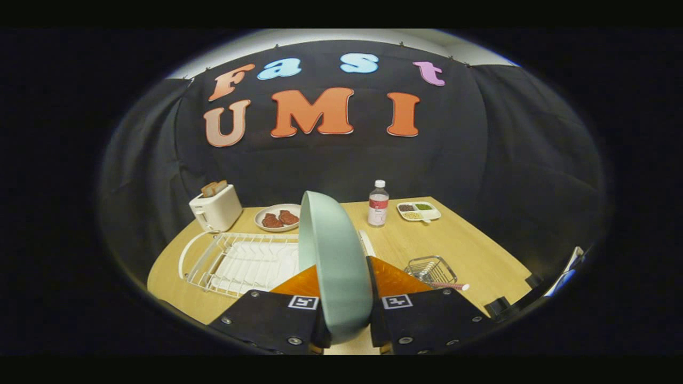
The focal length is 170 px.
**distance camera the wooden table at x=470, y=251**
~40.3 centimeters

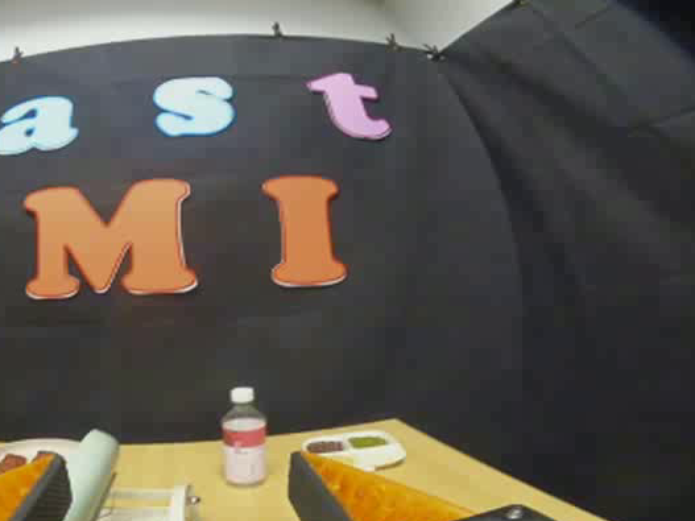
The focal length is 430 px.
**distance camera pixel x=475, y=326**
~93.6 centimeters

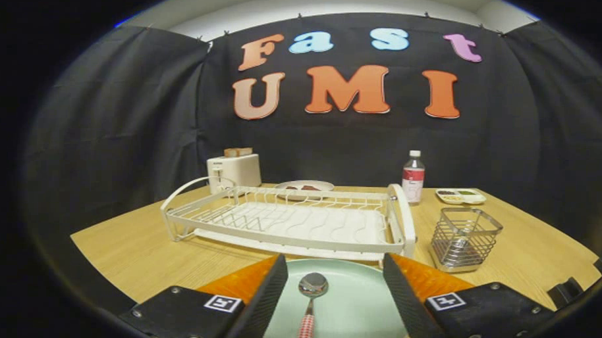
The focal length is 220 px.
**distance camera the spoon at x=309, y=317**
~16.1 centimeters

